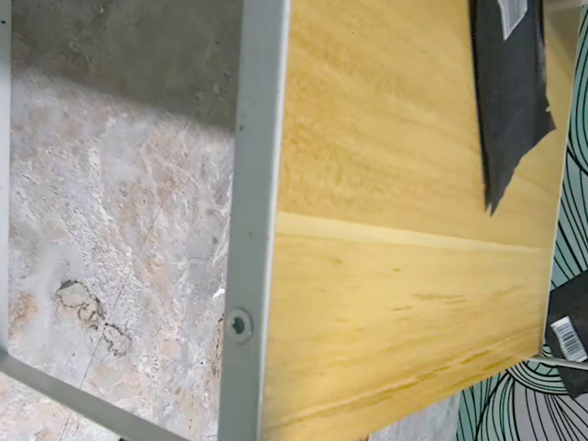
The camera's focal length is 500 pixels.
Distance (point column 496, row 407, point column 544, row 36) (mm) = 677
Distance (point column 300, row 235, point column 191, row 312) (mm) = 208
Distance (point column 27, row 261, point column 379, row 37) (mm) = 176
